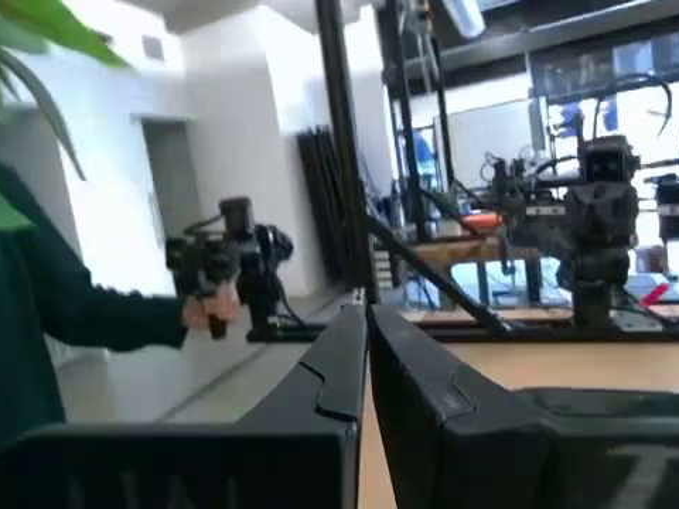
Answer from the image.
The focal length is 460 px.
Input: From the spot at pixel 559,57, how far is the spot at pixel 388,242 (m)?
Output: Straight line: 4.054 m.
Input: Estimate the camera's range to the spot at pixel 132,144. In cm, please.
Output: About 398.5 cm.
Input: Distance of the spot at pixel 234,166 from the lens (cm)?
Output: 451.8 cm from the camera.
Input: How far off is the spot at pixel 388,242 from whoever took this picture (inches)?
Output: Roughly 33.7 in from the viewpoint.
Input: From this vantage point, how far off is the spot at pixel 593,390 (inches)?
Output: I'd estimate 24.0 in.
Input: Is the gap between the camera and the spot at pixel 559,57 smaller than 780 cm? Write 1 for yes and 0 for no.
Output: 1
